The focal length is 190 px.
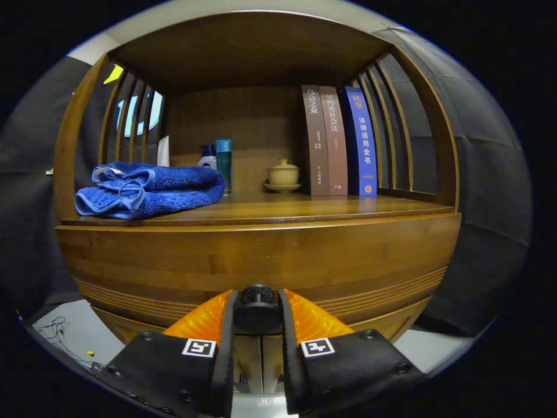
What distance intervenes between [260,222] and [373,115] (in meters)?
0.391

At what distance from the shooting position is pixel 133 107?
0.265 meters

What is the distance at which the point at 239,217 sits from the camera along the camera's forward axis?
0.521 feet

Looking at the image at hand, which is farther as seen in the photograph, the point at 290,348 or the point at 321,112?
the point at 321,112

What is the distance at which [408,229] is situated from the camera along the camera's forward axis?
0.155 metres

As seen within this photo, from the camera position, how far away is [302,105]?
0.333 m

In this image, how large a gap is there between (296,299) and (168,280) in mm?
108

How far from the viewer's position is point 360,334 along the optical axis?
0.208 ft

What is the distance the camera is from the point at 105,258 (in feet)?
0.399

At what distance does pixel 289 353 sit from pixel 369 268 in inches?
4.86

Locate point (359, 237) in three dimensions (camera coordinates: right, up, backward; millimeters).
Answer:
(69, -26, -149)

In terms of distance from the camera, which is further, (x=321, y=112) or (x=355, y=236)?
(x=321, y=112)

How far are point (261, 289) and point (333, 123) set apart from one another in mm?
342

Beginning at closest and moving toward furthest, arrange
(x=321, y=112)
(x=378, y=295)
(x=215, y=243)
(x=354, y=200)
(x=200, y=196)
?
(x=215, y=243)
(x=378, y=295)
(x=200, y=196)
(x=354, y=200)
(x=321, y=112)

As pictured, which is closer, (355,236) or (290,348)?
(290,348)

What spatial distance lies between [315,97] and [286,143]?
18.3 centimetres

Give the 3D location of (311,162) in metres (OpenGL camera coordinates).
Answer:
(0.062, 0.096, -0.334)

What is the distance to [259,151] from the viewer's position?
47.3 centimetres

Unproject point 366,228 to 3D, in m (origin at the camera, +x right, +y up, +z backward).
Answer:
(0.076, -0.018, -0.149)

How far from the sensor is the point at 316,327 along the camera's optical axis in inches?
3.23

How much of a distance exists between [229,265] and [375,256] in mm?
129

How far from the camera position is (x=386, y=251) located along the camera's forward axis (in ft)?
0.506

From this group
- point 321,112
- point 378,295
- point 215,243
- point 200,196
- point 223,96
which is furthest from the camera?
point 223,96
